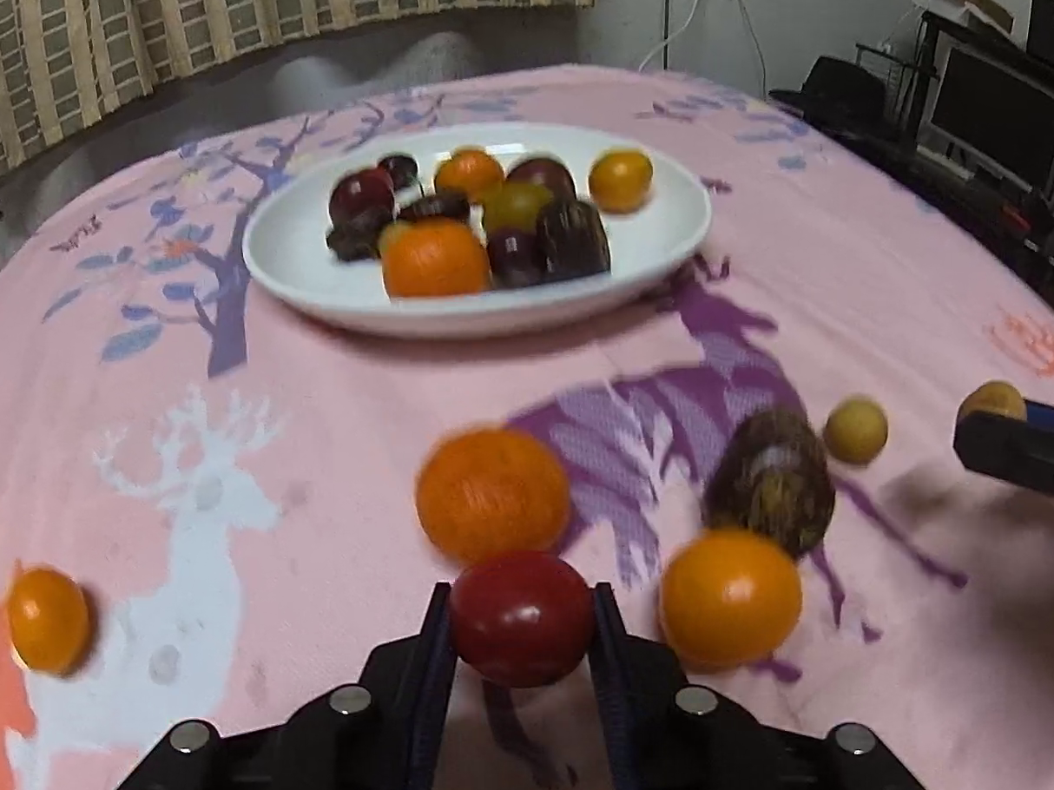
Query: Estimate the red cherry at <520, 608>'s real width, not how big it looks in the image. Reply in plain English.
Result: Roughly 3.0 cm.
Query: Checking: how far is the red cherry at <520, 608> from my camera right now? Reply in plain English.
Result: Estimated at 10.6 cm.
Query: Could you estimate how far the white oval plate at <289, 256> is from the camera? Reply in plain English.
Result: 25.8 cm.
